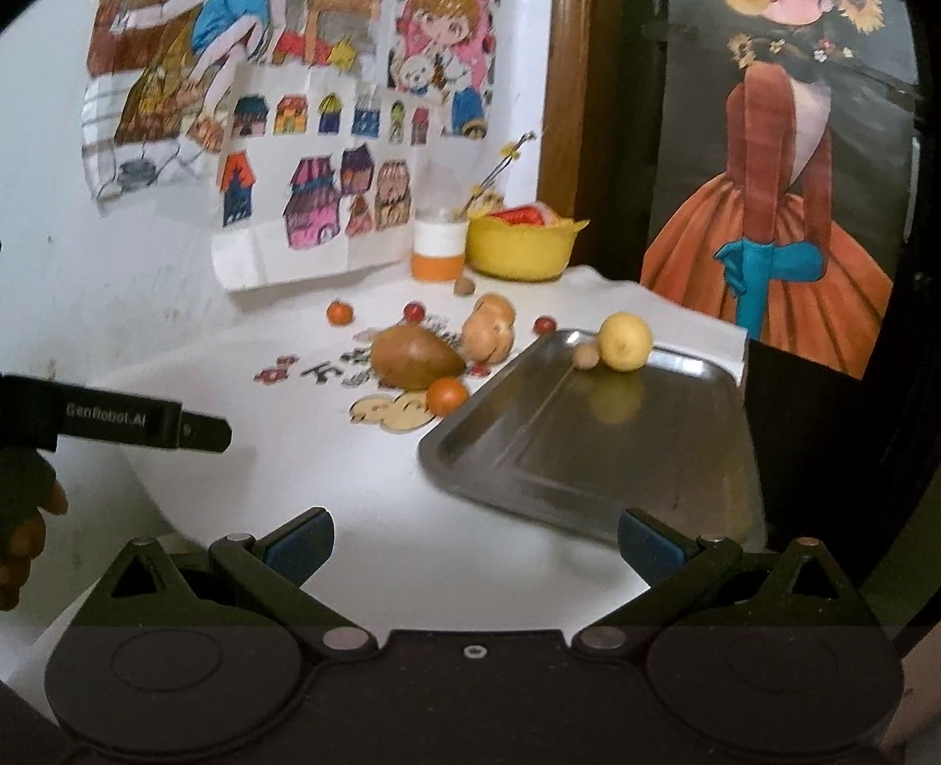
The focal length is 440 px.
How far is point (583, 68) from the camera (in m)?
0.604
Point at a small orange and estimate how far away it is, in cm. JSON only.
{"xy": [446, 394], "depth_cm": 31.1}
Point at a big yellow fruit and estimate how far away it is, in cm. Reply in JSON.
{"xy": [625, 338], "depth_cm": 37.8}
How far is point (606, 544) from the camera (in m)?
0.218
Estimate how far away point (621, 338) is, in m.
0.380
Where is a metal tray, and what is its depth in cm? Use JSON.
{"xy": [557, 445], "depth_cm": 29.7}
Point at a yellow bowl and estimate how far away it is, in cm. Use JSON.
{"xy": [514, 253], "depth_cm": 63.0}
